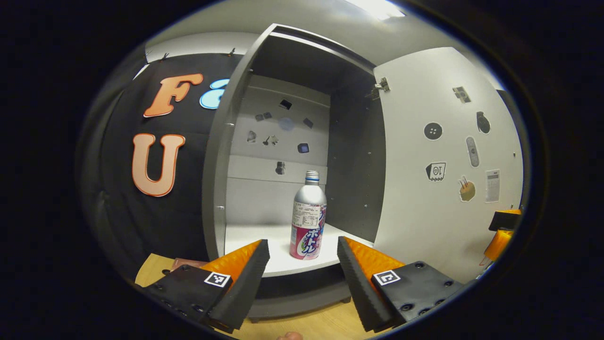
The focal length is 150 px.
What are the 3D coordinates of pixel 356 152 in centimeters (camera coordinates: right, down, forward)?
(16.7, -7.3, 43.5)

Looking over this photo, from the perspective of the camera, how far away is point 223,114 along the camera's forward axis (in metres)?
0.148

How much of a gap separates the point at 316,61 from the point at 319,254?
58.2 centimetres

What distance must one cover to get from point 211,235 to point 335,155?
0.473m

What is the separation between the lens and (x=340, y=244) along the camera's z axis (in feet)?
0.442

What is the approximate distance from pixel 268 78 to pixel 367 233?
69.7cm

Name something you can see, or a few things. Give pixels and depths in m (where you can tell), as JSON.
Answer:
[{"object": "bottle", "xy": [308, 218], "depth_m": 0.252}, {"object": "door", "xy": [443, 156]}]

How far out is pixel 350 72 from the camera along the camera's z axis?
0.359 metres

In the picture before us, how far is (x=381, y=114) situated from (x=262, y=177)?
0.415m

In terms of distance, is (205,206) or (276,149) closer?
(205,206)

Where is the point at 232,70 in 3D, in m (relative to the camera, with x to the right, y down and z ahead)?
(-0.362, -0.616, 0.555)

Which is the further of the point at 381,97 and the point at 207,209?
the point at 381,97

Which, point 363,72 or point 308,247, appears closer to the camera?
point 308,247

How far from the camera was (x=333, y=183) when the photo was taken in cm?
51.7

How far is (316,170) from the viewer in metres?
0.533

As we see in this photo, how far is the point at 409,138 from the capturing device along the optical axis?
0.264 meters

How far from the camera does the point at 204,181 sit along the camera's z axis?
0.141 metres

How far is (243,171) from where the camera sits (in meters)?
0.440
